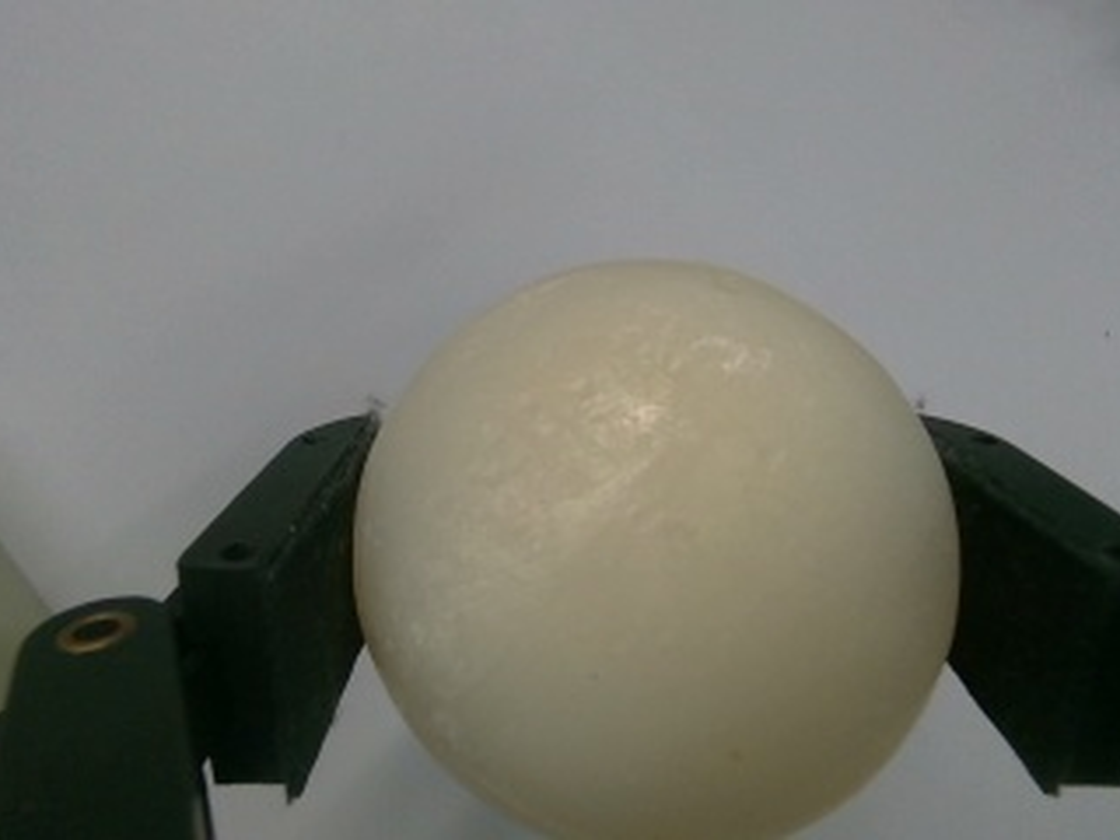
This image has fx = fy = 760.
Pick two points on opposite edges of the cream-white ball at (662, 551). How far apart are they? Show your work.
Real span ≈ 6.2 cm
Edges: (358, 551), (953, 551)
Apparent span = 953 - 358 = 595 px
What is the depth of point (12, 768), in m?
0.051
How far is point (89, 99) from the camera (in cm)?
23.8
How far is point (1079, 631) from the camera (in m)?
0.069
